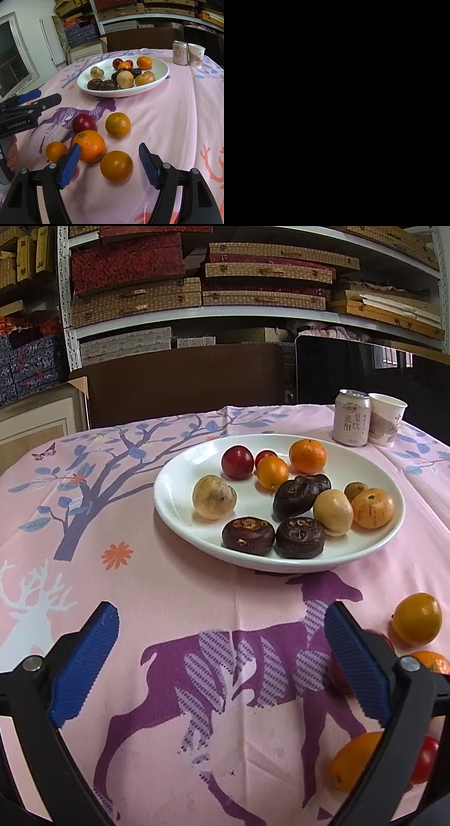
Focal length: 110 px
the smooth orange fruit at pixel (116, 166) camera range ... 99mm
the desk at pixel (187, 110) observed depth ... 161mm
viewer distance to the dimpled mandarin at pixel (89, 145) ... 121mm
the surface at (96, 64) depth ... 357mm
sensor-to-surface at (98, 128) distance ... 183mm
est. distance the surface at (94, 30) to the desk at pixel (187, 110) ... 1455mm
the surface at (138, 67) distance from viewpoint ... 305mm
